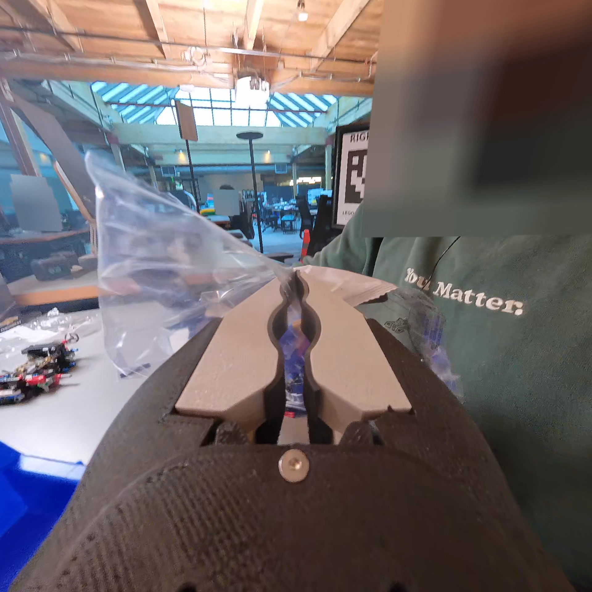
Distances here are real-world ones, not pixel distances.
the point at (114, 289)–the point at (507, 478) distance = 12.3 in.
the point at (114, 289) distance to camera = 5.7 in.
the point at (447, 397) or the point at (202, 73) in front = The point at (447, 397).
